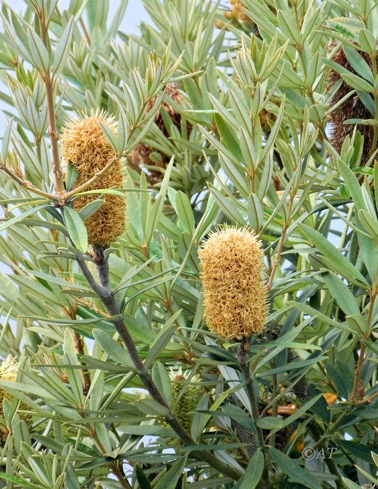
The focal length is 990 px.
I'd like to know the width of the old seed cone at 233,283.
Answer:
0.05 metres
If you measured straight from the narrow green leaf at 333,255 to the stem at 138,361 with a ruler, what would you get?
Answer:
0.20 metres
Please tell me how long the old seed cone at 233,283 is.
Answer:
0.09 metres
